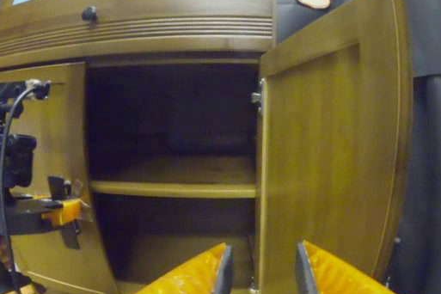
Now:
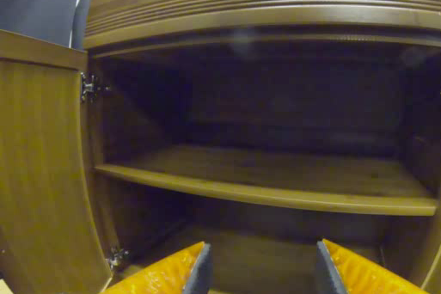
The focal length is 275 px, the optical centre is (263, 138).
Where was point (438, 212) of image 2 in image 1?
[257, 195]
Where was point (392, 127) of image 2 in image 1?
[239, 129]
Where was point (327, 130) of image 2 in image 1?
[182, 134]
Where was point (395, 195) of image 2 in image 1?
[226, 183]
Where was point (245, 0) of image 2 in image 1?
[101, 34]
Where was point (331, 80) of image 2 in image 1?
[184, 90]
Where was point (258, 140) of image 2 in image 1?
[125, 146]
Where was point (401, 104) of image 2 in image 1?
[246, 108]
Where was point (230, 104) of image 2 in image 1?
[100, 114]
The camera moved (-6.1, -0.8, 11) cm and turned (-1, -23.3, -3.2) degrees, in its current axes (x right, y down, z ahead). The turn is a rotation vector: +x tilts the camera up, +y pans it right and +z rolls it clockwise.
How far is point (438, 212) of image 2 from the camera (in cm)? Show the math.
Same point in image 1: (257, 195)
Lens distortion: too large to triangulate
Depth ~ 28.0 cm
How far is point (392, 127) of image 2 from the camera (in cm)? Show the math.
Same point in image 1: (239, 129)
Lens distortion: too large to triangulate
Depth ~ 56.1 cm
